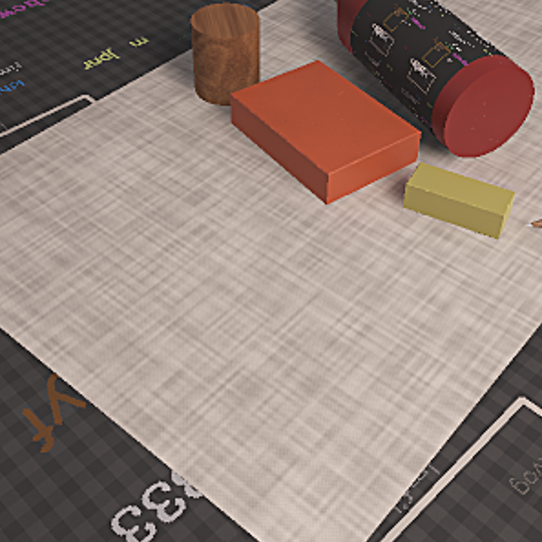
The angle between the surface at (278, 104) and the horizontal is 0 degrees.
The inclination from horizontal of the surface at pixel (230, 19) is 0 degrees.
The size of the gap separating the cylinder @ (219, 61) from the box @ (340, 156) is 0.6 inches.
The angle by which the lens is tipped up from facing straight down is 44 degrees.
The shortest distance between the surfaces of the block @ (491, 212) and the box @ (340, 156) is 0.7 inches.
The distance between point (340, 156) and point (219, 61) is 4.8 inches.
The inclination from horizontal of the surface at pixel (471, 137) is 90 degrees.
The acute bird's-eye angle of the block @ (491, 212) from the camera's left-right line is 28 degrees.
